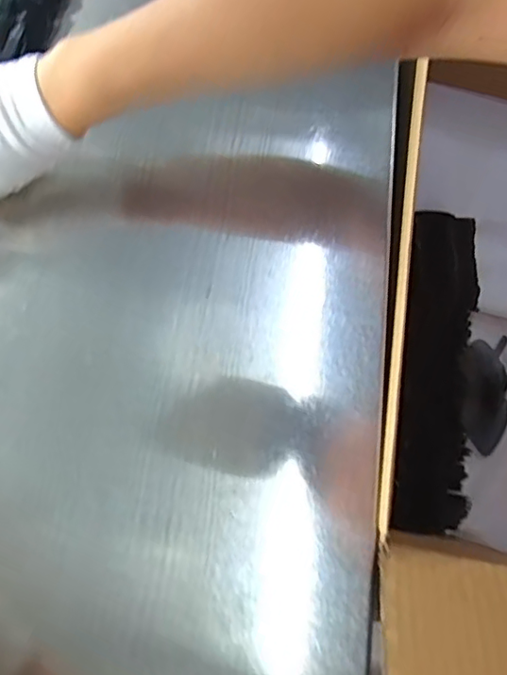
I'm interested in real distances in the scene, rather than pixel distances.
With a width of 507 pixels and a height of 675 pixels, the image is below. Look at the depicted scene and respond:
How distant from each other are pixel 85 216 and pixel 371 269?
21.3cm

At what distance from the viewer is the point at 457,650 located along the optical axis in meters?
0.295

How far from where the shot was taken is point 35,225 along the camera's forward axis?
1.294ft

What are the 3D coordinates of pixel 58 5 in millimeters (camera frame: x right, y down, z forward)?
(-155, -267, 403)

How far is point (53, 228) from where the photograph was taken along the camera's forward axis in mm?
404

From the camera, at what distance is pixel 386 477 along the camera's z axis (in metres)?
0.327

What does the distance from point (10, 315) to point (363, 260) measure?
21.7 cm

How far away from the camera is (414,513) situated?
0.438m

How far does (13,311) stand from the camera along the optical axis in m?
0.351

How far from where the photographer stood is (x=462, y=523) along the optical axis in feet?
1.446

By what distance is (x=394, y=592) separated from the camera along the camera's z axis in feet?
1.015

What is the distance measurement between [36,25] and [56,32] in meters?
0.017

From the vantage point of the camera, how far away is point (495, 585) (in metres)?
0.316

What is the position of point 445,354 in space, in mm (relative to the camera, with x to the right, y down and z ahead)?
(147, 4, 443)

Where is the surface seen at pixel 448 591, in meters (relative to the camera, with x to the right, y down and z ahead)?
(0.096, 0.113, 0.312)
